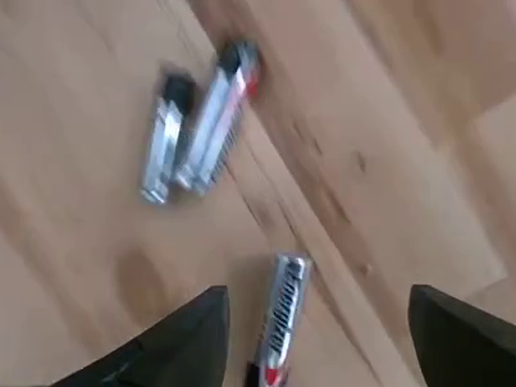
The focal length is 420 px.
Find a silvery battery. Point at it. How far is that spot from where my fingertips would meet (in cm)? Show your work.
Where the fingertips would meet: pixel (325, 302), depth ≈ 10.9 cm
Silvery battery: pixel (173, 104), depth ≈ 14.0 cm
Ahead = object depth − fingertip depth = 14.0 − 10.9 = 3.1 cm
Right of the fingertips ≈ -4.8 cm
Down from the fingertips ≈ -6.1 cm
Straight-line distance = √(ahead² + right² + down²) = √(3.1² + (-4.8)² + (-6.1)²) = 8.4 cm
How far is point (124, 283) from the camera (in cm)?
14.6
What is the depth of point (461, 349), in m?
0.081
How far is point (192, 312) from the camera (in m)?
0.086
